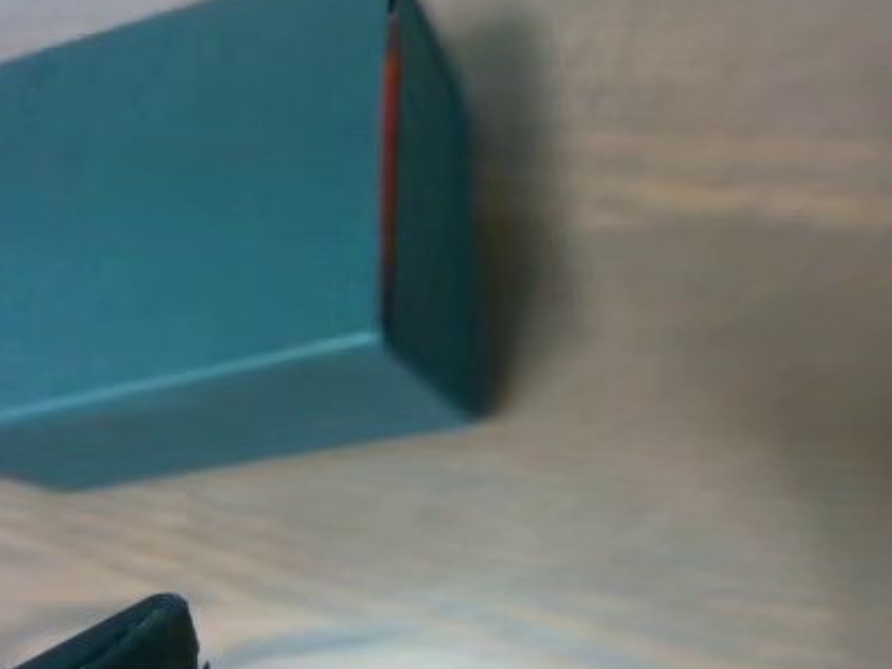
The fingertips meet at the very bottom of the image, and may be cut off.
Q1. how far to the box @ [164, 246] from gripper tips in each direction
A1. 132 millimeters left, 8 millimeters up and 176 millimeters forward

